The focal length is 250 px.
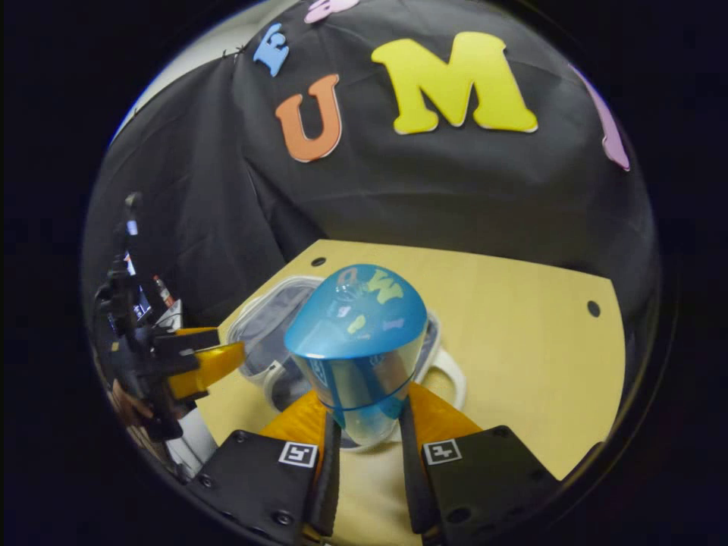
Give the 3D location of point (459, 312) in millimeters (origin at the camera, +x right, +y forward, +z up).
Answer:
(195, 474, -88)

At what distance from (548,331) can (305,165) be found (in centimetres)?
77.9

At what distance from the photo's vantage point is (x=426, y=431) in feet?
0.25

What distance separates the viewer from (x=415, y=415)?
91 millimetres

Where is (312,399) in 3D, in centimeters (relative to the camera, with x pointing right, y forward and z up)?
(-2.5, 10.7, -7.0)

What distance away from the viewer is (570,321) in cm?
36.5

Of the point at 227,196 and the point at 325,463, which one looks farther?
the point at 227,196

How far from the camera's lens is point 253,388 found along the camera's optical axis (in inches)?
16.63

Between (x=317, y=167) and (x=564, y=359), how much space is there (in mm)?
806

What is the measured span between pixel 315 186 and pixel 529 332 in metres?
0.71

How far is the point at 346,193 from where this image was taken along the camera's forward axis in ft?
2.38

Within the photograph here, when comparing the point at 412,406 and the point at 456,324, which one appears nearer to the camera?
the point at 412,406

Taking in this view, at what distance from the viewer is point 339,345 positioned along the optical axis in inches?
2.42

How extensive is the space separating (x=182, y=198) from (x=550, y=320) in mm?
1174

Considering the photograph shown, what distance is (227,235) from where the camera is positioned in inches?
32.36

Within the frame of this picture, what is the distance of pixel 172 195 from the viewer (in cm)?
69.4
